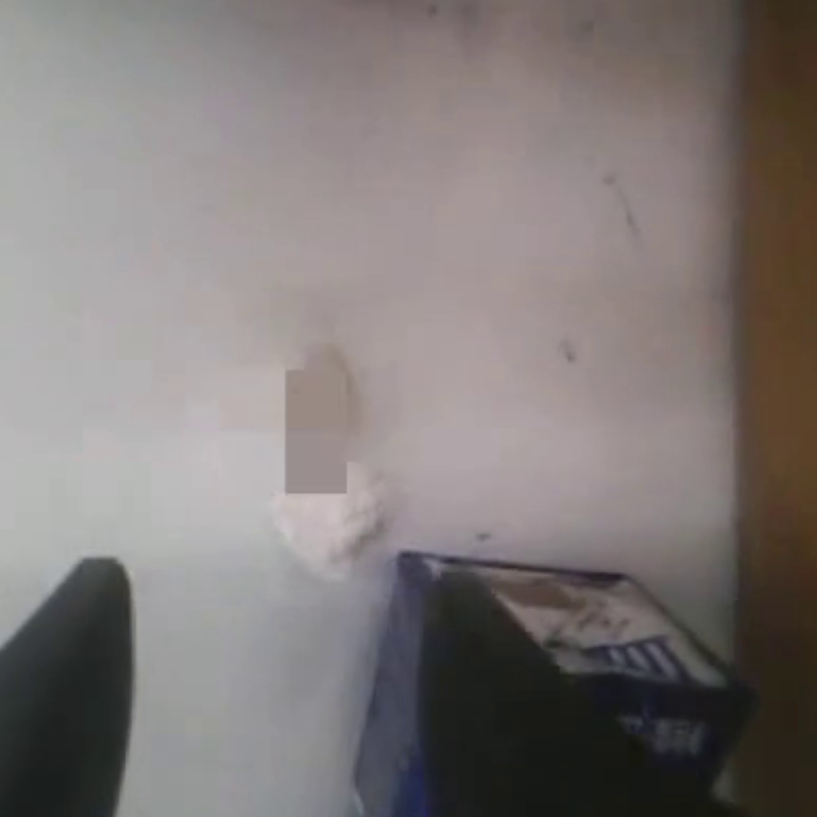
Please say distance from gripper finger tip until the carton located at (x=607, y=652). Answer in centimetres. Just the number.
6.3

